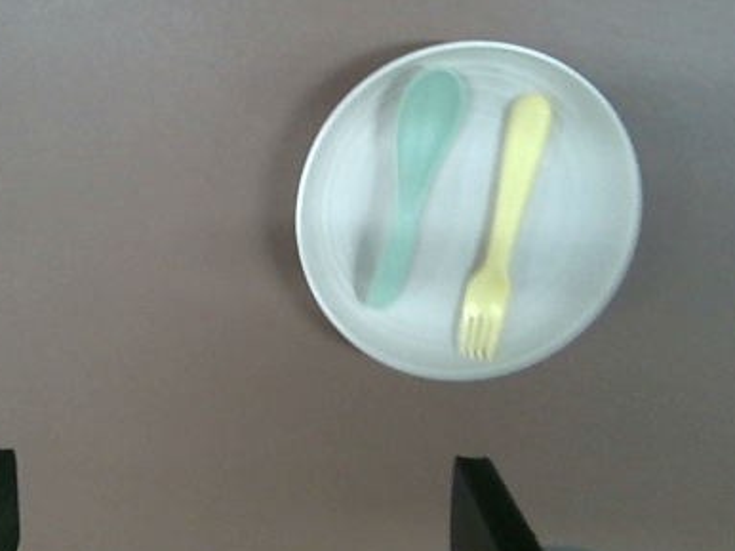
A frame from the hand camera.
1. Panning which way, right or left, would bring the plate near (579, 163) through the centre of the view before it exits?
right
2. In the unaltered camera image, is the spoon near (408, 185) to the left or right of the gripper?
right
3. Suppose a robot must pull the plate near (579, 163), not push it, so it lines up with the image centre. Which side of the plate near (579, 163) should the gripper hold, right or left?
left
